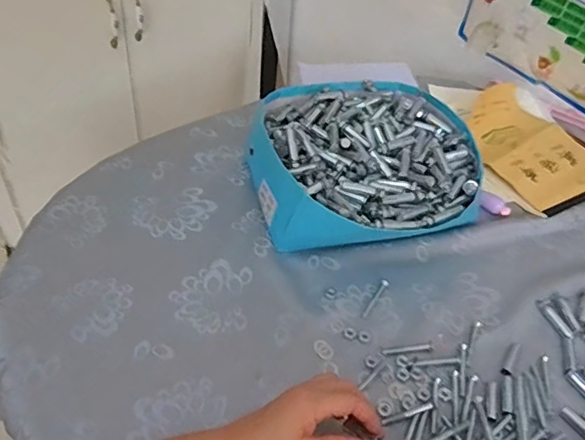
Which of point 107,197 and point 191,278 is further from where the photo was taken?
point 107,197

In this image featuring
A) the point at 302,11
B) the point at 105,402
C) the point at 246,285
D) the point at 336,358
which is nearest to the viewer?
the point at 105,402

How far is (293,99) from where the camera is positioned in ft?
2.384

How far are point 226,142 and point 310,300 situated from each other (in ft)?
0.948

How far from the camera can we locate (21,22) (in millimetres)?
1082

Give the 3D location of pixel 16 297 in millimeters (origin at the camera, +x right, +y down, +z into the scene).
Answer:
(-299, 83, 554)

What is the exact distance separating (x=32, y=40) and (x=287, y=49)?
64.1 centimetres

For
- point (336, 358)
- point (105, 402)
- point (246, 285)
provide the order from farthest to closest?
point (246, 285), point (336, 358), point (105, 402)

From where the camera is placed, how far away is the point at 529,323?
0.588 meters

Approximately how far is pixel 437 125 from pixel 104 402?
0.525 meters

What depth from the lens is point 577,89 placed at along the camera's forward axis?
830 mm

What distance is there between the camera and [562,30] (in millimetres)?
808

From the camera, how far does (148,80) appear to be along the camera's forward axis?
1.360m

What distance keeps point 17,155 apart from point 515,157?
1148 millimetres

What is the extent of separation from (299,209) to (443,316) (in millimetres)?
203

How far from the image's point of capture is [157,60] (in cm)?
133.7

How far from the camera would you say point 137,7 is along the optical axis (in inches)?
47.59

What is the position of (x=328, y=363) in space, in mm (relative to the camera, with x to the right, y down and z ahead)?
(37, 146, 530)

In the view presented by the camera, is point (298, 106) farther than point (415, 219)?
Yes

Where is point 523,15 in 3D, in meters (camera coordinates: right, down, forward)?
(0.385, -0.342, 0.856)

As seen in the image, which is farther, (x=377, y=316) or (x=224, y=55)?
(x=224, y=55)

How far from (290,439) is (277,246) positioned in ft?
0.841

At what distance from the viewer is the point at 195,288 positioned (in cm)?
57.4
